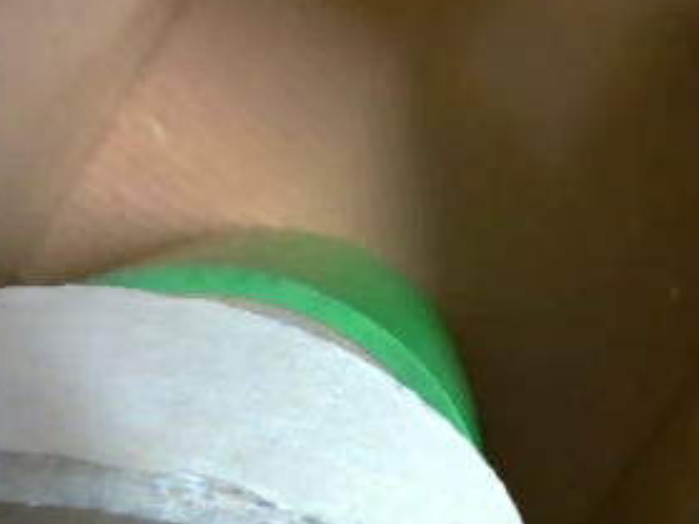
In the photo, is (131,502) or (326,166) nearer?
(131,502)

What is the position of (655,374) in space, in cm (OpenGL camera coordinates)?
(6.8, -2.5, -17.1)

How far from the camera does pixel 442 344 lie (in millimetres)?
159

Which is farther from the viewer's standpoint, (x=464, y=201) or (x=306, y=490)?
(x=464, y=201)

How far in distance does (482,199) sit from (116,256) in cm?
7.8

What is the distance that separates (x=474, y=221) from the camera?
17.3 centimetres

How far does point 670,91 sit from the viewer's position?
163mm

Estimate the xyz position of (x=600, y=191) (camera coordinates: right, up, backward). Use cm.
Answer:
(5.3, 1.5, -16.8)

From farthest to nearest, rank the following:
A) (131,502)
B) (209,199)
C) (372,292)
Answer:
(209,199) → (372,292) → (131,502)

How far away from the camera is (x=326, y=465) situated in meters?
0.069

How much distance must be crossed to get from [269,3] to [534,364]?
92 millimetres

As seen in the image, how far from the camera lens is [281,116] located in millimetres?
176

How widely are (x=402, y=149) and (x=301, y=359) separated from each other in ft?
0.331

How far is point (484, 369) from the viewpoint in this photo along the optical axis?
17.8cm

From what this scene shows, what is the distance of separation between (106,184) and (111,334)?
0.113m

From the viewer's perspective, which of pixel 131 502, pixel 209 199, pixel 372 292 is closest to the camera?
pixel 131 502

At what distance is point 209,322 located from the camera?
3.16 inches

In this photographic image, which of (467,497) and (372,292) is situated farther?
(372,292)

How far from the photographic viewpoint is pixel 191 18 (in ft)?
0.577

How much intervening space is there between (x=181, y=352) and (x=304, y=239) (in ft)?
0.330

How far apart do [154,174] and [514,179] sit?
74 millimetres

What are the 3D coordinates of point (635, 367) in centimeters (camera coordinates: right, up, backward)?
(6.3, -2.3, -17.2)

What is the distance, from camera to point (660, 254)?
0.551ft
